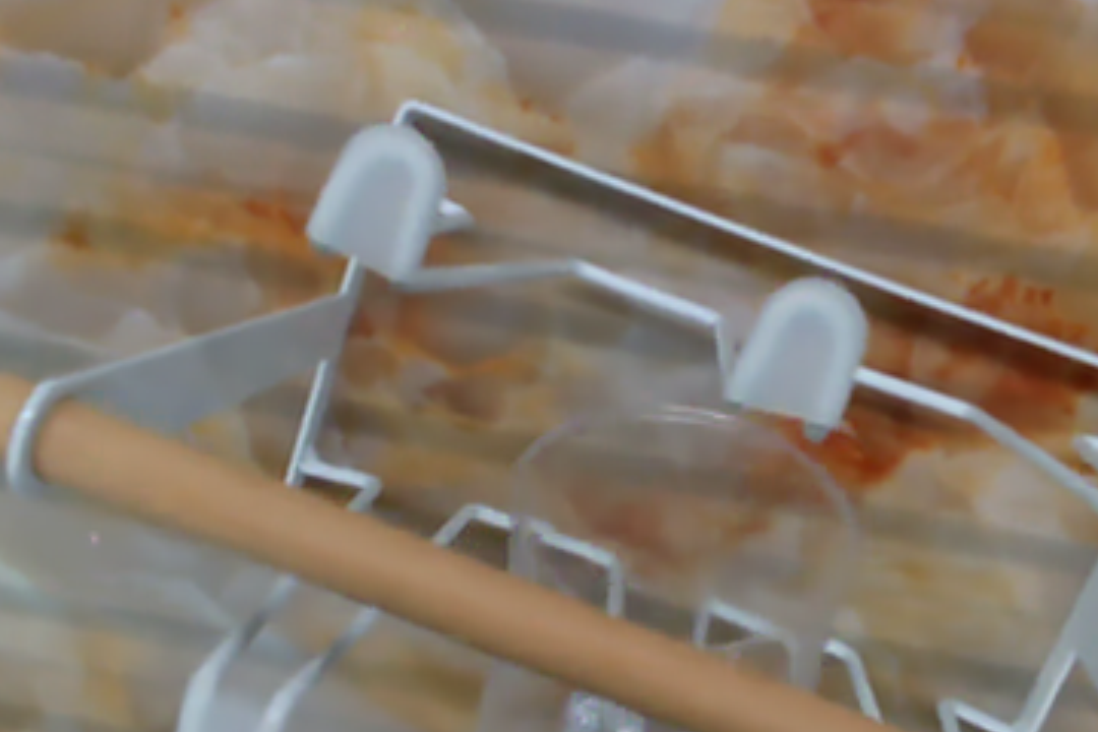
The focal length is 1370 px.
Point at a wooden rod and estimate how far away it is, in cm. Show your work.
Location: (184, 489)
Opposite edges: (675, 723), (704, 652)
Size in pixels = √((704 - 675)² + (723 - 652)²) = 77 px
True size ≈ 1.2 cm
Depth = focal length × true size / size in pixels = 1370 × 1.2 / 77 = 21.4 cm
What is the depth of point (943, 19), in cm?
36.9
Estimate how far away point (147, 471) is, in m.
0.226
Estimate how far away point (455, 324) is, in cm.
40.5
